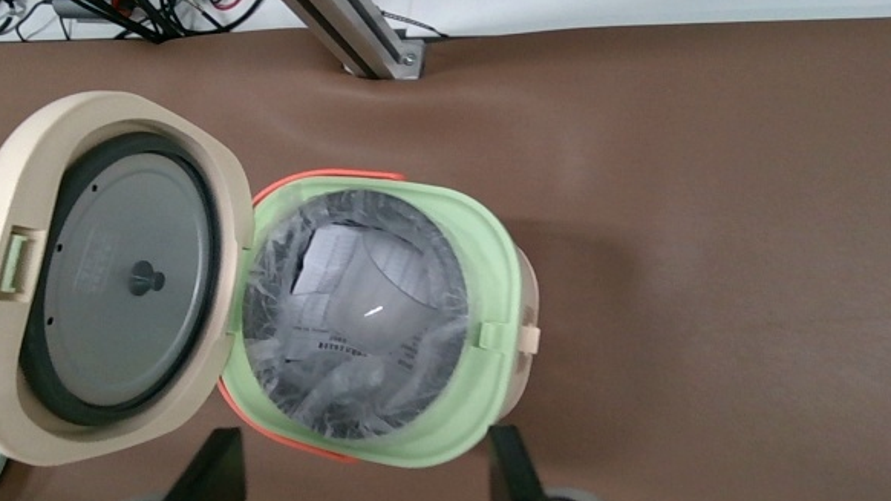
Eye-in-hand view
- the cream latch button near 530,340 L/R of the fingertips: Right
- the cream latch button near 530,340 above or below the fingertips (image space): Above
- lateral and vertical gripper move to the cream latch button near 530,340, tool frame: 0.079m to the right, 0.033m down
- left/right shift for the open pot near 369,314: 0.012m to the left
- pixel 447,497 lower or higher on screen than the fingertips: Lower
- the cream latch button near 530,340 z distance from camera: 0.338m
